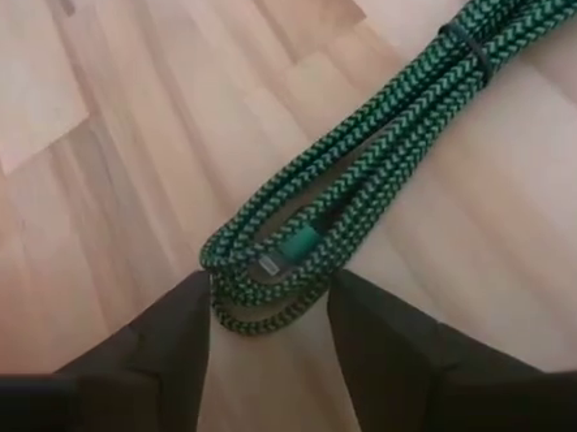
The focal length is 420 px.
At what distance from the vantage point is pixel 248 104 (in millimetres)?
137

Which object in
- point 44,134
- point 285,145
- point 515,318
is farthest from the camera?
point 44,134

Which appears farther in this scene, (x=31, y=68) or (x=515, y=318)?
(x=31, y=68)

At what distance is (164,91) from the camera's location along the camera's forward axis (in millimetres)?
145

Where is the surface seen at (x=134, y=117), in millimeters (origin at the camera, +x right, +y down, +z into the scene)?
(-55, -35, 145)

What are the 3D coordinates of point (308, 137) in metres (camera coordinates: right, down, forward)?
(0.005, -0.024, 0.129)

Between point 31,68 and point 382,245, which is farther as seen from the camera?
point 31,68

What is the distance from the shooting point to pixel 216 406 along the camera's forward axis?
113 mm

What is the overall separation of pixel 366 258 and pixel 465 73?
55 mm

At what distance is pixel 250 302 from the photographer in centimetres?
11.4

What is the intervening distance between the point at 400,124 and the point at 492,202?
0.031 m

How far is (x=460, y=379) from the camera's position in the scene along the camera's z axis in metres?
0.062

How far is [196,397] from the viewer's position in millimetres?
81

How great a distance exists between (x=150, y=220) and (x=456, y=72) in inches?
3.84

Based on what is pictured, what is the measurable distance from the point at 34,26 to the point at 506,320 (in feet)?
0.667

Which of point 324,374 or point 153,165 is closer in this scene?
point 324,374

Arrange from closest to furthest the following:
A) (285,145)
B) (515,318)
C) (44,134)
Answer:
(515,318), (285,145), (44,134)

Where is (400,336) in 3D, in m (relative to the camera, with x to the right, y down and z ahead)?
(0.019, 0.021, 0.075)

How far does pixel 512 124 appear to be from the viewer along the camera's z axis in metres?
0.119

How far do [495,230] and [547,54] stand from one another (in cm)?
5.2

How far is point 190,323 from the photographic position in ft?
0.237

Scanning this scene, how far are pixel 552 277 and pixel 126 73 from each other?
0.480 ft

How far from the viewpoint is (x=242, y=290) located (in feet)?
0.376
